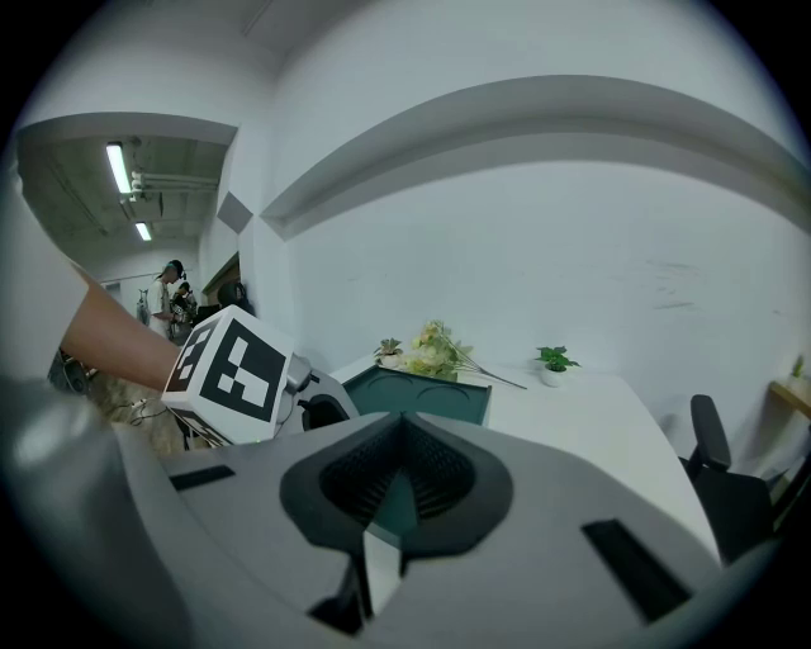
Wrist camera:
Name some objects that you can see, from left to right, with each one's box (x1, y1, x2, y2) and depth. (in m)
dark green tray: [343, 366, 490, 425], 0.334 m
green potted plant: [374, 338, 403, 369], 0.556 m
green potted plant: [536, 346, 579, 388], 0.379 m

